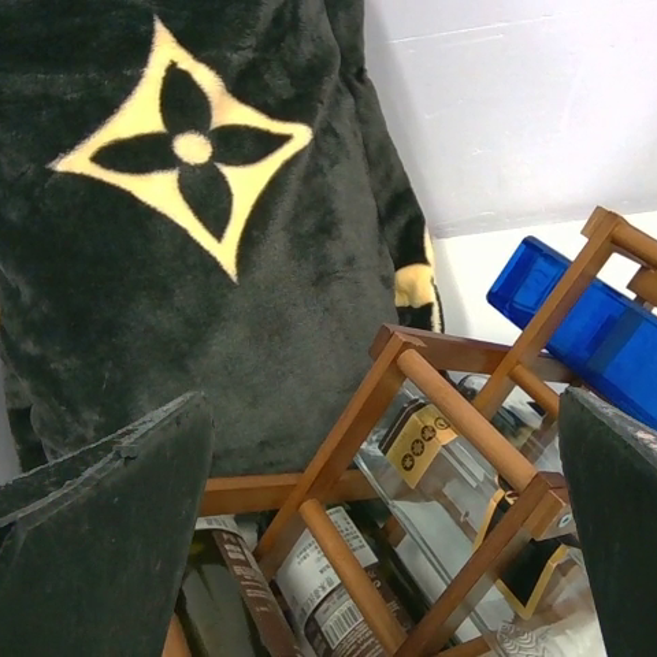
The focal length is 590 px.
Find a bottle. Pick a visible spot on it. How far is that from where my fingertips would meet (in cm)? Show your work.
Where the fingertips would meet: pixel (383, 404), depth ≈ 14.9 cm
Bottle: pixel (230, 615), depth ≈ 28.0 cm
Forward = object depth - fingertip depth = 28.0 - 14.9 = 13.1 cm
Right of the fingertips ≈ -7.5 cm
Down from the fingertips ≈ 11.7 cm
Straight-line distance = √(forward² + right² + down²) = √(13.1² + (-7.5)² + 11.7²) = 19.1 cm
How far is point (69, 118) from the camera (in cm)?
34.4
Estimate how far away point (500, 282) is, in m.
0.442
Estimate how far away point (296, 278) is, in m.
0.383
